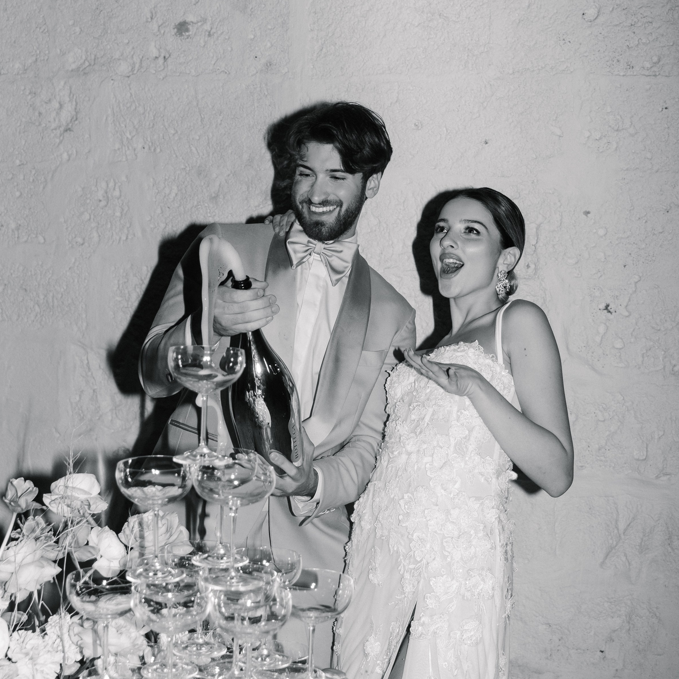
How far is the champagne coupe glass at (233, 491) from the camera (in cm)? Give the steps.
Edge pixels: (236, 452), (236, 588)
Real size ≈ 17.4 cm
Size in pixels = 588 − 452 = 136 px
Focal length ≈ 1330 px
Distance = focal length × real size / size in pixels = 1330 × 17.4 / 136 = 170.2 cm
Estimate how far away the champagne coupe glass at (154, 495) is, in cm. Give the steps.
Edge pixels: (153, 455), (153, 580)
Real size ≈ 16.2 cm
Size in pixels = 580 − 455 = 125 px
Distance = focal length × real size / size in pixels = 1330 × 16.2 / 125 = 172.4 cm
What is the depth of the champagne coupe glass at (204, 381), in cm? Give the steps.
Edge pixels: (204, 345), (204, 461)
Real size ≈ 15.3 cm
Size in pixels = 461 − 345 = 116 px
Distance = focal length × real size / size in pixels = 1330 × 15.3 / 116 = 175.4 cm
